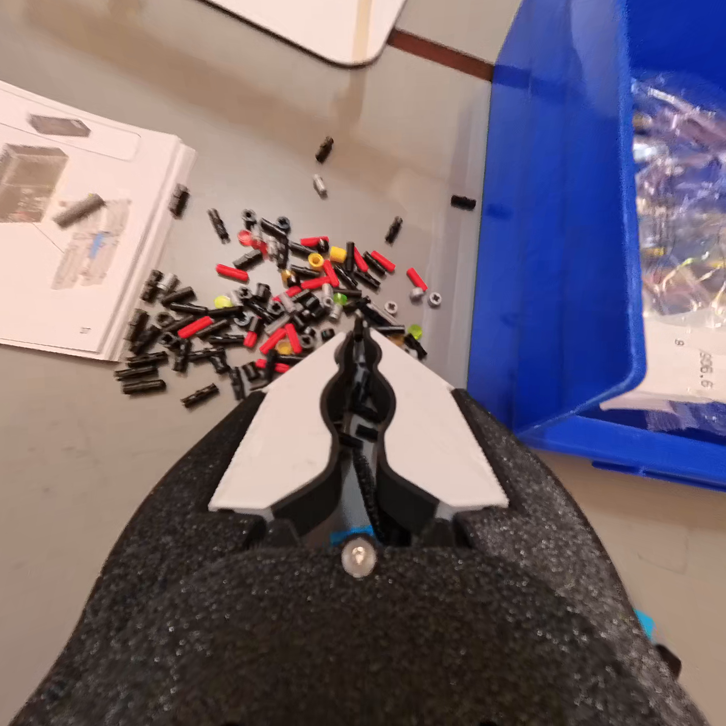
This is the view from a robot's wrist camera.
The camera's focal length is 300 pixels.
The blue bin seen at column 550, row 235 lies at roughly 116mm from the camera.
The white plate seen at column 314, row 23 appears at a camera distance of 206mm.
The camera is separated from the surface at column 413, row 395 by 93mm.
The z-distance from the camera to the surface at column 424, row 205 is 196mm.
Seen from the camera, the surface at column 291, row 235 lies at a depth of 174mm.
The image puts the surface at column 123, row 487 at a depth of 132mm.
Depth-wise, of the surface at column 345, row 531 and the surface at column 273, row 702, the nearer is the surface at column 273, row 702.
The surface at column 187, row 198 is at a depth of 166mm.
